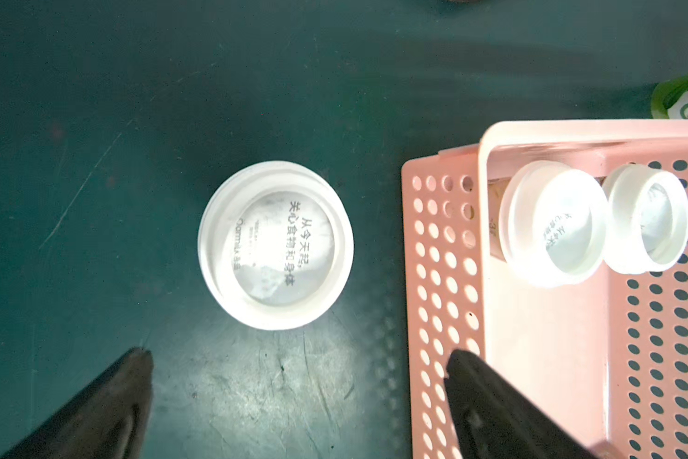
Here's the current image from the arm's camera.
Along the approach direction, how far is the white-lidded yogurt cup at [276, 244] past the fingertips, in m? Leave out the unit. 0.058
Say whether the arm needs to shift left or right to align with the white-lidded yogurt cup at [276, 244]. left
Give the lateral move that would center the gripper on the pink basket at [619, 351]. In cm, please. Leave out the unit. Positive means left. -31.0
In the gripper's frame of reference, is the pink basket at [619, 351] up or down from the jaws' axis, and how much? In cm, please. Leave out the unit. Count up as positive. -17.7
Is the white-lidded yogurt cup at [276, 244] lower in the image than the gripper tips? no
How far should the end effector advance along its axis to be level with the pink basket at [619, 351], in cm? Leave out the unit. 14.2
